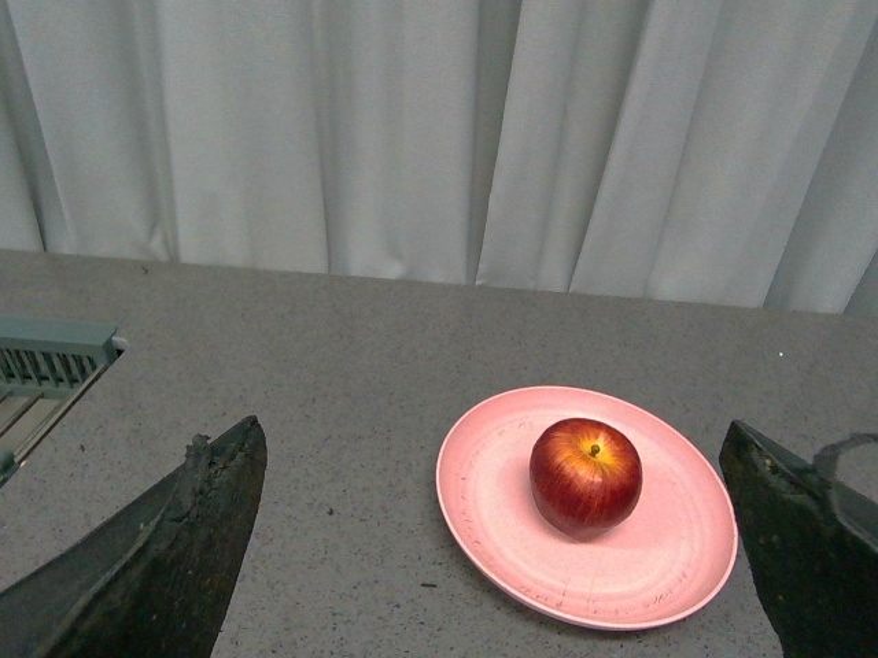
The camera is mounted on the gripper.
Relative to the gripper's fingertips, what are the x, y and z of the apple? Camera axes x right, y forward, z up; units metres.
[0.091, 0.269, -0.071]
